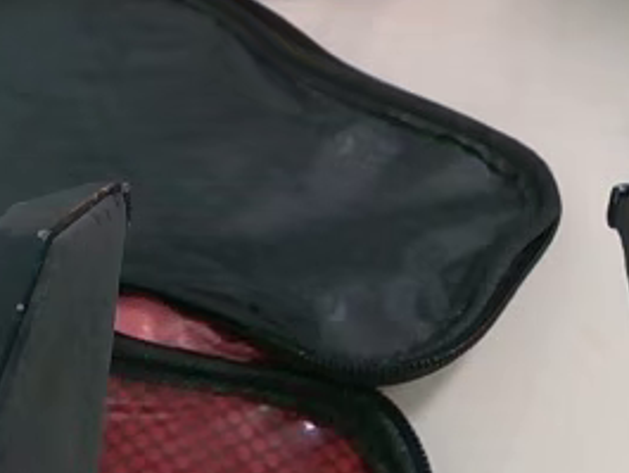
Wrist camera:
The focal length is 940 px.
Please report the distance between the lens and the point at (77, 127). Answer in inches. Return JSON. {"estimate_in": 12.1}
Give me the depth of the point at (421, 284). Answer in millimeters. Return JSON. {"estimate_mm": 248}
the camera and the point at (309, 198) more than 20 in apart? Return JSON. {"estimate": false}
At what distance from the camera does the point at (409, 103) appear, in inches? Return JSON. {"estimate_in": 12.0}
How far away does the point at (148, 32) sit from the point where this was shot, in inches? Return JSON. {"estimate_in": 13.8}
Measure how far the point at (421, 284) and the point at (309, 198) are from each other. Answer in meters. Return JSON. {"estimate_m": 0.046}
